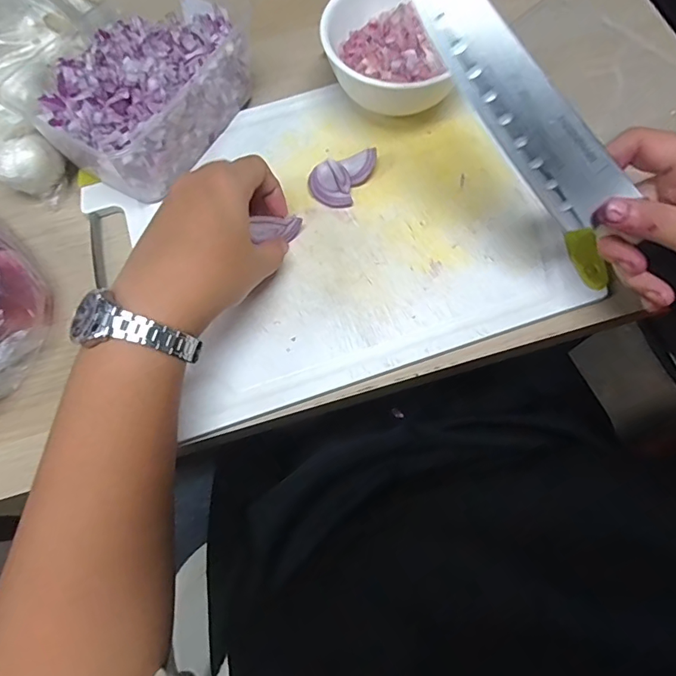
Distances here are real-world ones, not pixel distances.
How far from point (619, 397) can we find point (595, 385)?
0.052 metres

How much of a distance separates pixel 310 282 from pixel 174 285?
120mm

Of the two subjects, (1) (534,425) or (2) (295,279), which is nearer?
(2) (295,279)

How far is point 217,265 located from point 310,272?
3.88 inches

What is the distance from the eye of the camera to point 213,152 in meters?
0.375

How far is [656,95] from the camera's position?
38.5cm

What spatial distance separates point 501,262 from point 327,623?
25.2 cm

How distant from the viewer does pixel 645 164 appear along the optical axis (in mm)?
255

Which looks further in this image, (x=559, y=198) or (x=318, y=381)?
(x=318, y=381)

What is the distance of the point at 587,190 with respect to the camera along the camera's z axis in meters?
0.263

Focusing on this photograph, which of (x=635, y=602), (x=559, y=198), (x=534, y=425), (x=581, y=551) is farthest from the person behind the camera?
(x=534, y=425)

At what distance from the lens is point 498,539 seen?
0.223m

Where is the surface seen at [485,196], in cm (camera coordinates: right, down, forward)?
(11.0, -10.6, 35.0)

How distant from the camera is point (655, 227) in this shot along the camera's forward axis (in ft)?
0.800

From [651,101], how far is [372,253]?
0.901 feet

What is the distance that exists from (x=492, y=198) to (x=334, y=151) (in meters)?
0.128

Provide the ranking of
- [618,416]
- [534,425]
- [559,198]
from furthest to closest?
[618,416]
[534,425]
[559,198]

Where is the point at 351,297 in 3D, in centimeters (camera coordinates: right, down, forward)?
(0.9, -2.8, 32.9)

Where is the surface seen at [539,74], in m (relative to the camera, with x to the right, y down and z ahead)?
(0.108, -0.141, 0.250)

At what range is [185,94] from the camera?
1.057 ft

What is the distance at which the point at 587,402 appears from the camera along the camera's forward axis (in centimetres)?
53.8

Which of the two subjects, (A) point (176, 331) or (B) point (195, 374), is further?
(B) point (195, 374)

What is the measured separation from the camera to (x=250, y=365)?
31.5 centimetres
